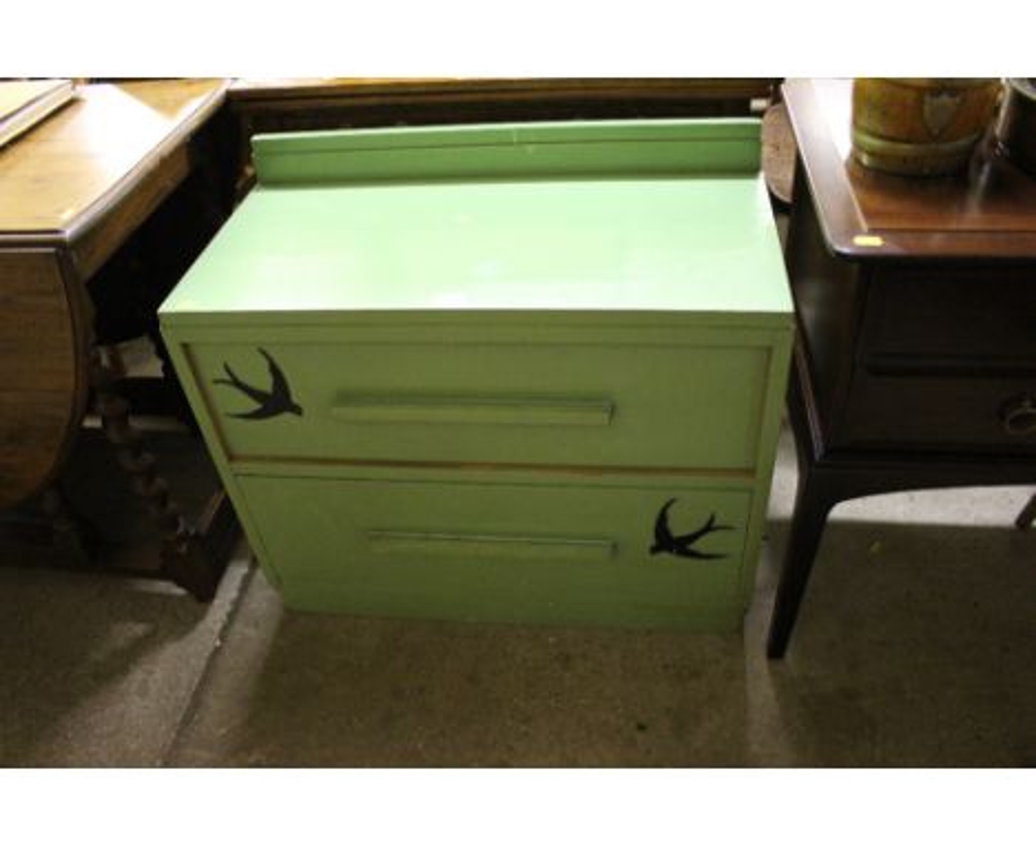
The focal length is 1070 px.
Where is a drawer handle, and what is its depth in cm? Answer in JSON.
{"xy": [474, 410], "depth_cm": 130.9}
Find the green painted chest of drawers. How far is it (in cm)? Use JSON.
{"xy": [496, 368], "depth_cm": 128.2}
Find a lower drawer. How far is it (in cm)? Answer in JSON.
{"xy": [505, 552], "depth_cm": 150.8}
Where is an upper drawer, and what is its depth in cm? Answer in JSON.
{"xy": [485, 404], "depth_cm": 130.6}
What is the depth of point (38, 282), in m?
1.286
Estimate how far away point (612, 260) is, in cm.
128.2
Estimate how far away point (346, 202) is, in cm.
143.8
